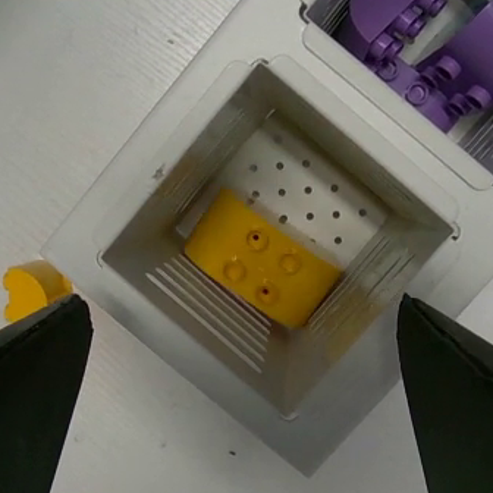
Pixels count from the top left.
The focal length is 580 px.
In this wrist photo, which way must the white container located at [151, 198] be shifted sideways to sit at the horizontal centre?
1) left 2) right
Answer: 2
When the white container located at [151, 198] is moved to the yellow lego located at [260, 272], is the motion up or down in the image?
1) down 2) up
Answer: 1
Which side is the yellow lego located at [260, 272] on compared to the white container located at [151, 198] in the image, right or left?
1) right 2) left
Answer: 1
